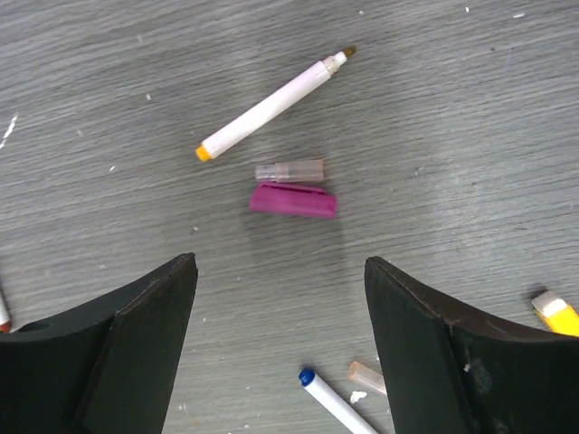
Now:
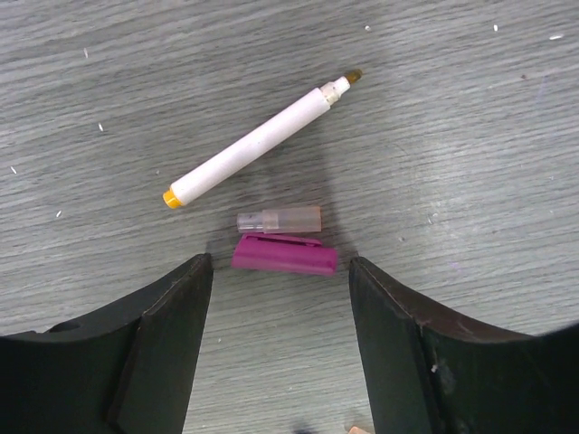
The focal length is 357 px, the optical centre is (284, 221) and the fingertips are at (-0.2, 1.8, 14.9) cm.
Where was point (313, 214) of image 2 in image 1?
[317, 165]
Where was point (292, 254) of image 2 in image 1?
[300, 201]
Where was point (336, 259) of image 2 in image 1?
[337, 206]
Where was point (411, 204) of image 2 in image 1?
[400, 159]
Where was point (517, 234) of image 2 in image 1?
[494, 185]
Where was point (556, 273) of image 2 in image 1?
[530, 221]
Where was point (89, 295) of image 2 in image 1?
[132, 237]
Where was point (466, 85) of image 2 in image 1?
[444, 57]
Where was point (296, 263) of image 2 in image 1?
[303, 208]
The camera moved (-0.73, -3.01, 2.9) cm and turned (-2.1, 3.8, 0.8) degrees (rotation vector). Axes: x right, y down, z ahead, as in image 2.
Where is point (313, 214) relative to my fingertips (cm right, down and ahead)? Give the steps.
Match in image 1: (317, 165)
Lens distortion: small
Without the rotation = (317, 165) rotated by (2.1, -3.8, -0.8) degrees = (292, 151)
Disparity in y = 151 - 214 = -63 px
Pixels from centre = 151 - 221 = -70 px
Depth = (focal length · move down - pixels from centre · move ahead) / disparity = (357 · (-3.01) - (-70) · 2.9) / (-63) = (-1074.57 - (-203)) / (-63) = -871.57 / (-63) = 13.8 cm
Right of the camera = (x - centre x) · depth / focal length = (313 - 284) · 13.8 / 357 = 1.1 cm
Down from the camera = (y - centre y) · depth / focal length = (214 - 221) · 13.8 / 357 = -0.3 cm
Offset = (right, down, depth) - fingertips = (1.1, -0.3, 13.8) - (-0.2, 1.8, 14.9) = (1.3, -2.1, -1.1) cm
If I closed now, would that point be between the fingertips? no
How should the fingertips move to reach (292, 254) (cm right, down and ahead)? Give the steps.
Match in image 1: (300, 201)
Lens distortion: small
Without the rotation = (300, 201) rotated by (2.1, -3.8, -0.8) degrees = (276, 188)
Disparity in y = 188 - 254 = -66 px
Pixels from centre = 188 - 221 = -33 px
Depth = (focal length · move down - pixels from centre · move ahead) / disparity = (357 · (-3.01) - (-33) · 2.9) / (-66) = (-1074.57 - (-95.7)) / (-66) = -978.87 / (-66) = 14.8 cm
Right of the camera = (x - centre x) · depth / focal length = (292 - 284) · 14.8 / 357 = 0.3 cm
Down from the camera = (y - centre y) · depth / focal length = (254 - 221) · 14.8 / 357 = 1.4 cm
Offset = (right, down, depth) - fingertips = (0.3, 1.4, 14.8) - (-0.2, 1.8, 14.9) = (0.5, -0.4, -0.1) cm
If I closed now, would that point be between the fingertips? yes
